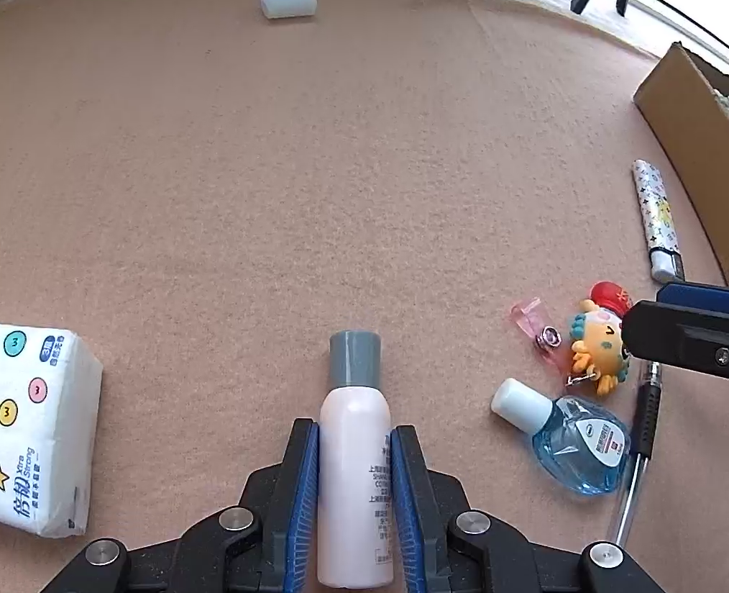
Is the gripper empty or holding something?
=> The gripper is closed around something.
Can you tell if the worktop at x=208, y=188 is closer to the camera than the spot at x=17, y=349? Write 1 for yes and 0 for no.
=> 0
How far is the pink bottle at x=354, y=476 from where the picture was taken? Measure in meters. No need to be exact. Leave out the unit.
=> 0.10
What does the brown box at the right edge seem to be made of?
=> Cardboard
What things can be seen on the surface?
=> Two bottles, tissue pack, lighter, pen, cartoon figure charm, box, white object
